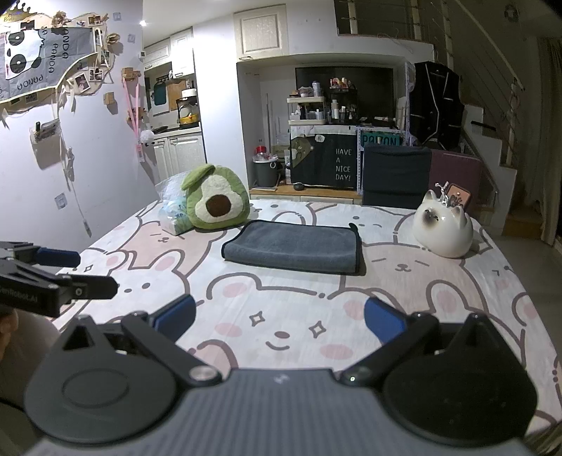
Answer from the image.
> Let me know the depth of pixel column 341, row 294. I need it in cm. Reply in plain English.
The camera sees pixel column 341, row 294 at a depth of 45.9 cm.
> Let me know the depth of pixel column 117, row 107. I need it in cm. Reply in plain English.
The camera sees pixel column 117, row 107 at a depth of 97.6 cm.
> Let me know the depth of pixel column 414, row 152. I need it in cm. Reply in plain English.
The camera sees pixel column 414, row 152 at a depth of 118.0 cm.
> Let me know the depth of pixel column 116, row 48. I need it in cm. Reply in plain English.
The camera sees pixel column 116, row 48 at a depth of 83.9 cm.
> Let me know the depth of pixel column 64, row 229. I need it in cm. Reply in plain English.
The camera sees pixel column 64, row 229 at a depth of 81.1 cm.
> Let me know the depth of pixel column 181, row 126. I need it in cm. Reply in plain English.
The camera sees pixel column 181, row 126 at a depth of 238.1 cm.
